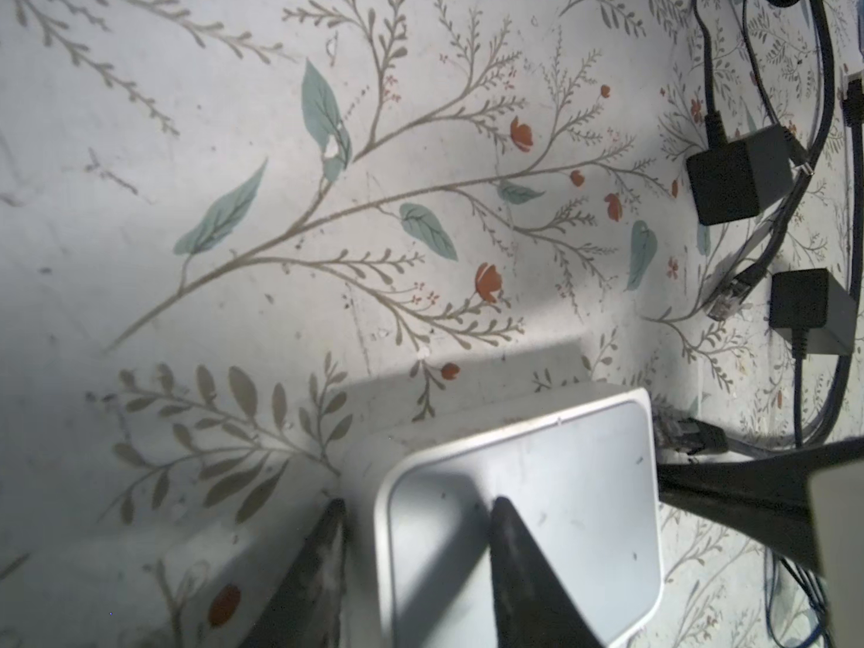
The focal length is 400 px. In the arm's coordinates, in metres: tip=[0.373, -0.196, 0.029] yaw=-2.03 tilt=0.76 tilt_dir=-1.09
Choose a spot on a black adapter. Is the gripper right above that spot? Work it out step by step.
Black adapter: at (810, 302)
Where the gripper would land: (414, 524)
Offset right in the picture ≈ 0.264 m
Offset up in the picture ≈ 0.062 m
Picture right, in the arm's axes = (cos(yaw), sin(yaw)) = (cos(-2.03), sin(-2.03)) = (-0.443, -0.896)
Picture up, in the arm's axes = (-sin(yaw), cos(yaw)) = (0.896, -0.443)
Move = offset right · picture right + offset up · picture up = 0.264 · (-0.443, -0.896) + 0.062 · (0.896, -0.443) = (-0.061, -0.264) m
Target = tip + move = (0.373, -0.196) + (-0.061, -0.264) = (0.312, -0.460) m
Distance to move = √((-0.061)² + (-0.264)²) = 0.271 m
Lined up (within 0.02 m)? 0.271 ≥ 0.02, so no
